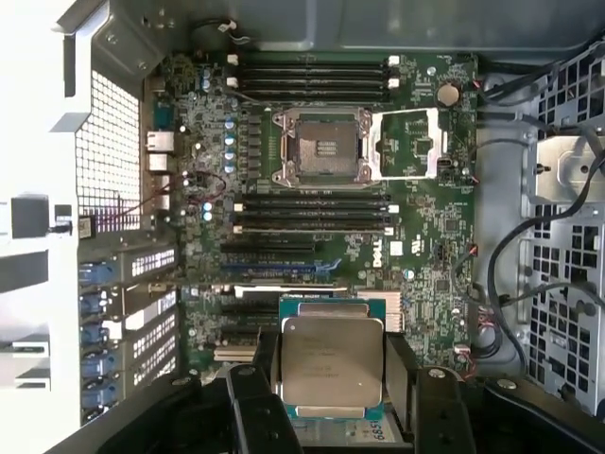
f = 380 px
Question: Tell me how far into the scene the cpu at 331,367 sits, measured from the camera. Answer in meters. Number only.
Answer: 0.157

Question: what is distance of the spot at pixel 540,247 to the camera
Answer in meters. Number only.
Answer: 0.359

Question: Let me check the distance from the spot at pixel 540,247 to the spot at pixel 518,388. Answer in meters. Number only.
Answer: 0.308

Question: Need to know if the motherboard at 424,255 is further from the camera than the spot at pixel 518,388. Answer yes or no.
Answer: yes

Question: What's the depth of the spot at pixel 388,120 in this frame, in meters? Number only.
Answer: 0.355

